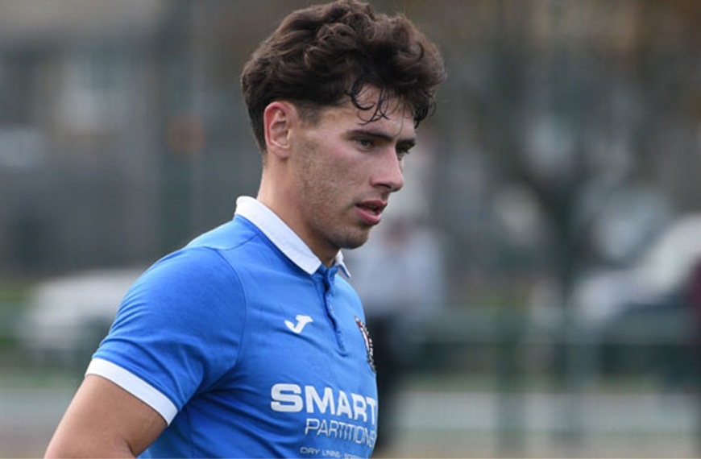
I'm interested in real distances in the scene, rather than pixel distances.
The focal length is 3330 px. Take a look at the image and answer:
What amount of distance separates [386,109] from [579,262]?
26278 mm

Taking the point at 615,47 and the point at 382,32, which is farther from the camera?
the point at 615,47

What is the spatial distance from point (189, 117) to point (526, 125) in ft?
13.3

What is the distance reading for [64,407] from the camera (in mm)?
25766

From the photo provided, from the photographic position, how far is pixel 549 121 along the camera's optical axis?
37.6m

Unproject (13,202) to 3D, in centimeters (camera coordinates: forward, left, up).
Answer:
(4812, 488, 39)

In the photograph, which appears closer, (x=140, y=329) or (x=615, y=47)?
(x=140, y=329)

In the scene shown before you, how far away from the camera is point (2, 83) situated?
49.6m

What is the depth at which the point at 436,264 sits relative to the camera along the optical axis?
31500mm

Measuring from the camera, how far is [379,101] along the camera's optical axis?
743 centimetres

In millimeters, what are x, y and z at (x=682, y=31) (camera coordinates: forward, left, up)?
(33312, -3320, 1981)

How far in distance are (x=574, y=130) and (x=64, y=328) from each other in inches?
375

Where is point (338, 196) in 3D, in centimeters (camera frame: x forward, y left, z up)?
(744, 3, 7)

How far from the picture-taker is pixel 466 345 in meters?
26.8

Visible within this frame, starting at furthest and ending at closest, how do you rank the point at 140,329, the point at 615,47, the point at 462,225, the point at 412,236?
the point at 462,225, the point at 615,47, the point at 412,236, the point at 140,329

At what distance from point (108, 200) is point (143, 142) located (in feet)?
9.35

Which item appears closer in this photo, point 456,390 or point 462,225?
point 456,390

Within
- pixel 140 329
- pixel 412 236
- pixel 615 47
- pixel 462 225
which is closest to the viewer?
pixel 140 329

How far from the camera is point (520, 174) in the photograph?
3356cm

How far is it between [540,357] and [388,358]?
12.4 feet

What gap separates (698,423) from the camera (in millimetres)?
25891

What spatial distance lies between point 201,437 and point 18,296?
115 ft

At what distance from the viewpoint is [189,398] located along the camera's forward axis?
22.5 feet
